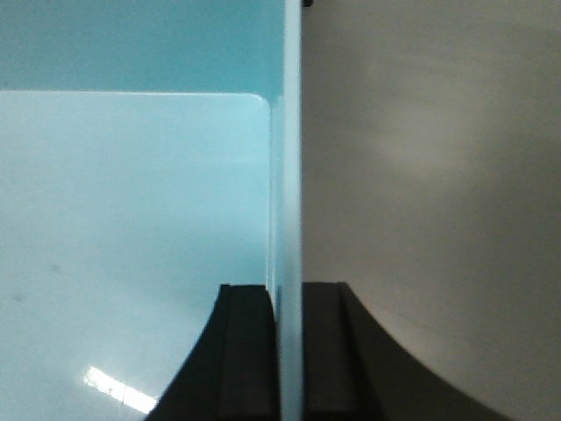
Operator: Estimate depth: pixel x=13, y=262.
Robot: 20.9 centimetres
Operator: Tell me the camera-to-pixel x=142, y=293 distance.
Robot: 20.9 centimetres
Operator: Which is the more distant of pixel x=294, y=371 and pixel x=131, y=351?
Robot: pixel x=131, y=351
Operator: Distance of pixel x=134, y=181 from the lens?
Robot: 21.4 centimetres
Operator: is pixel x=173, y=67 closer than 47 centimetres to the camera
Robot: yes
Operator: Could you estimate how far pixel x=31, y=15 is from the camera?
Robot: 20.3 centimetres
